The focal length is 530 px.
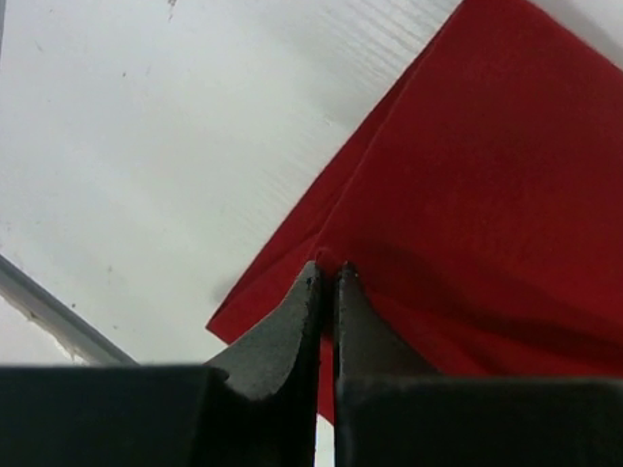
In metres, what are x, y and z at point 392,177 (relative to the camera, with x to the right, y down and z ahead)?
(0.030, -0.021, 0.193)

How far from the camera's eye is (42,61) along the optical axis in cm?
26.6

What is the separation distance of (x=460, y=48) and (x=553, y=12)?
1.17 inches

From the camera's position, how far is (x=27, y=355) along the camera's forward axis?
39.9 centimetres

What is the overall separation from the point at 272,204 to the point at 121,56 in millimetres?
95

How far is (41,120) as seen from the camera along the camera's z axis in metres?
0.287

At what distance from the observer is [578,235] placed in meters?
0.174

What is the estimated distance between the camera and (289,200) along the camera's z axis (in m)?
0.236

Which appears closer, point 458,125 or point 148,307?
point 458,125

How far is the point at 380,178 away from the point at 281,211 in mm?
61

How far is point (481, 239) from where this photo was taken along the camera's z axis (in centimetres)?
18.8

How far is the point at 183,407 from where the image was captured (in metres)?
0.035

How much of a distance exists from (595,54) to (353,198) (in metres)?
0.096

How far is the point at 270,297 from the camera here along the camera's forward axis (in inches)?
9.87

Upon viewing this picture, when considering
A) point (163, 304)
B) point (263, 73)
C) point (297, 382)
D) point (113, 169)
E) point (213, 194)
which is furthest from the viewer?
point (163, 304)

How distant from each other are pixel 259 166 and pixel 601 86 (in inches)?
5.48

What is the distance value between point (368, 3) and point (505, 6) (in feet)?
0.156

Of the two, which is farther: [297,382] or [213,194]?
[213,194]

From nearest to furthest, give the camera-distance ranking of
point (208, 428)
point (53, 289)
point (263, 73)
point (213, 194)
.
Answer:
point (208, 428)
point (263, 73)
point (213, 194)
point (53, 289)

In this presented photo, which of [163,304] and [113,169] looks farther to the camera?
[163,304]

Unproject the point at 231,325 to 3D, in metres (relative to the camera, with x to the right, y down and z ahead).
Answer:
(-0.040, 0.046, 0.272)

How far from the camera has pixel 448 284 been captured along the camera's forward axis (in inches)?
7.85

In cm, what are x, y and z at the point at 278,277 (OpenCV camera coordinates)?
(-1.4, 2.0, 24.4)
